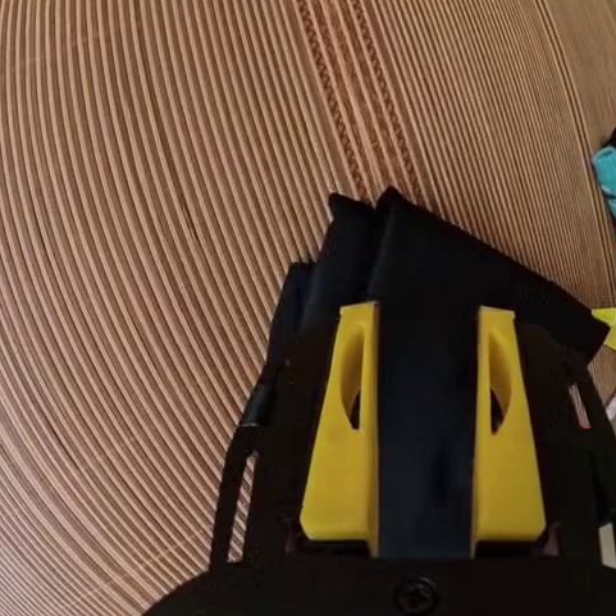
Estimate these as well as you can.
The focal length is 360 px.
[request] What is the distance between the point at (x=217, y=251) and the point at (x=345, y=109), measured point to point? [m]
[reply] roughly 0.122 m
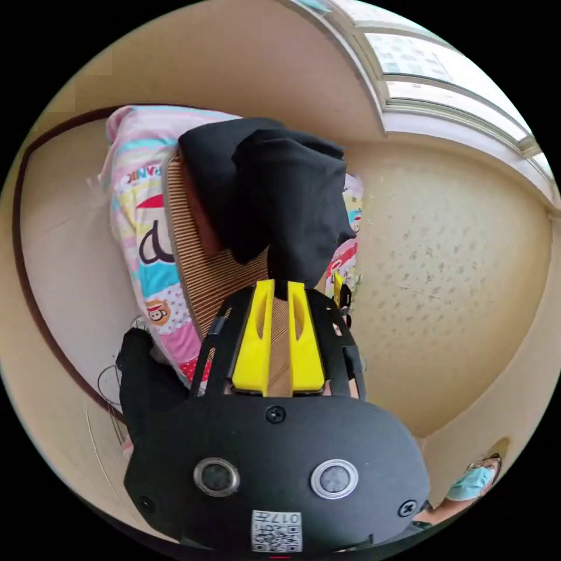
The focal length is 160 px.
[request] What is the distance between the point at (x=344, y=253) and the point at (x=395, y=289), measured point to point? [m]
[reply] roughly 0.574 m
